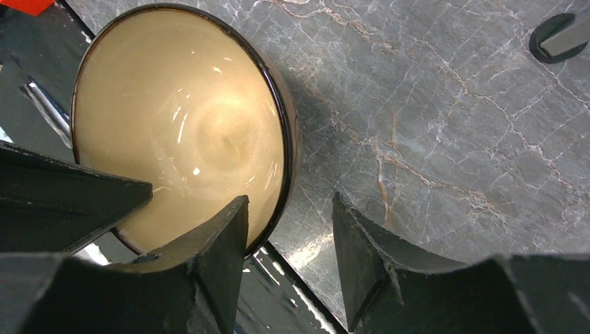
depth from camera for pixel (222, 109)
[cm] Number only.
18.4

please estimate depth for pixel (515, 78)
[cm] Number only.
16.5

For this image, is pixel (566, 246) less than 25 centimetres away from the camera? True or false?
True

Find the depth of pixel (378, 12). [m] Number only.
0.178

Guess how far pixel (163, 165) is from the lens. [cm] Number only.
19.2

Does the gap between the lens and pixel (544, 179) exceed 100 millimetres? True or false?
True

